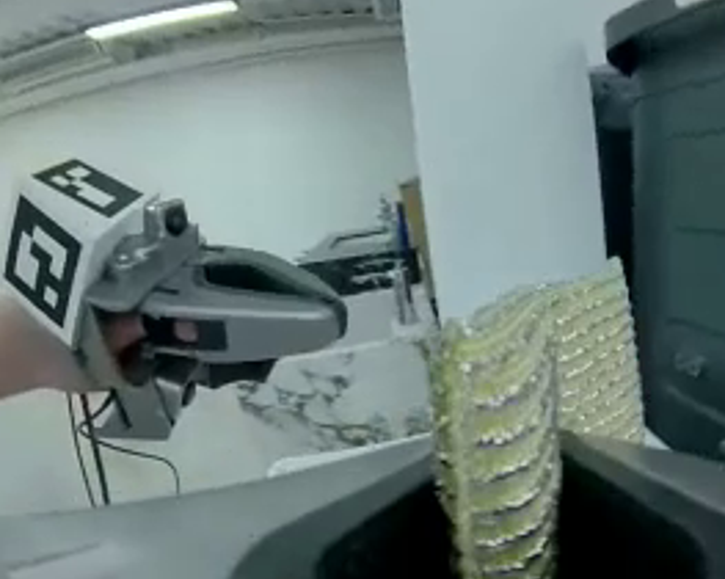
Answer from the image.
Question: Quick one: depth of the point at column 340, row 81?
[A] 366cm
[B] 596cm
[C] 970cm
Answer: A

Question: Using depth, how far is the point at column 362, row 362 from the point at column 340, row 81?
[A] 343cm
[B] 220cm
Answer: A

Question: closest to cam between the point at column 698, row 23 and the point at column 362, row 362?
[A] the point at column 362, row 362
[B] the point at column 698, row 23
Answer: B

Question: What's the camera depth reading for the point at column 442, row 255?
[A] 48cm
[B] 71cm
[C] 103cm
Answer: B

Question: So how far away from us is the point at column 690, row 351 in this picture?
[A] 72cm
[B] 27cm
[C] 44cm
Answer: C

Question: What's the camera's distance to the point at column 516, row 439?
[A] 6cm
[B] 8cm
Answer: B

